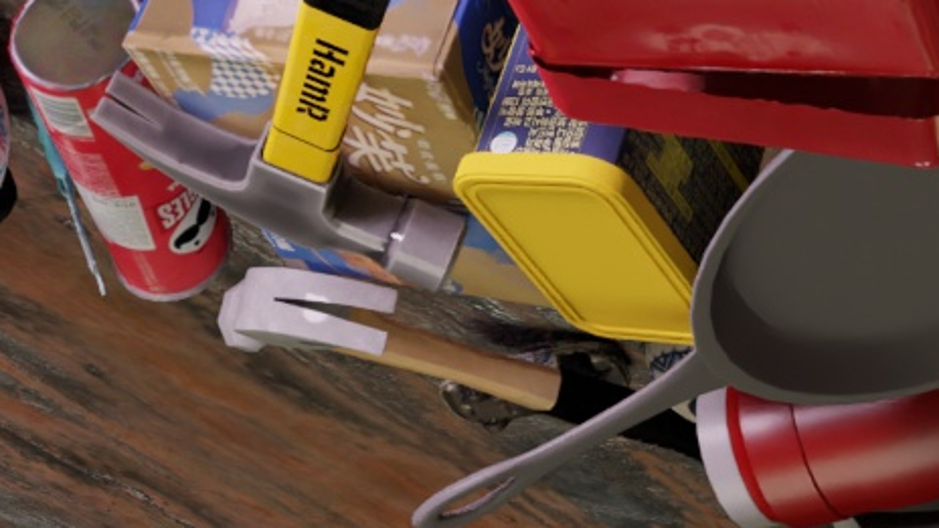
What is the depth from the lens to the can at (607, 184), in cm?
76.7
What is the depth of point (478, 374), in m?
0.99
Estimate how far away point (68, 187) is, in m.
1.00
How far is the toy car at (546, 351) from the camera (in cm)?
110.4
